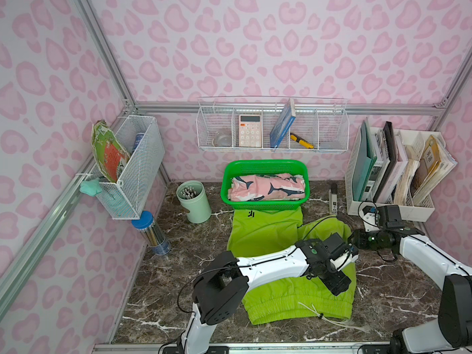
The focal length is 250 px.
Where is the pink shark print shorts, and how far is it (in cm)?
(280, 186), 100.6 cm
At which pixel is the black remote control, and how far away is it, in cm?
(333, 209), 107.9 cm
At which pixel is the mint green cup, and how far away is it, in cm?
(192, 195), 95.1 cm
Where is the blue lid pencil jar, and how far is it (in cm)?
(151, 234), 87.9 cm
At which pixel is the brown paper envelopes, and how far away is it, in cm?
(438, 163), 92.3 cm
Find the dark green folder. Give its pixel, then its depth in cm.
(366, 162), 87.9 cm
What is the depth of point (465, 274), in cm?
47.1
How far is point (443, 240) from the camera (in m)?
1.02
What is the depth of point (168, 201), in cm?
115.8
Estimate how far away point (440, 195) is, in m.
1.04
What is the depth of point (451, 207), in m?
0.98
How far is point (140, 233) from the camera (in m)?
0.86
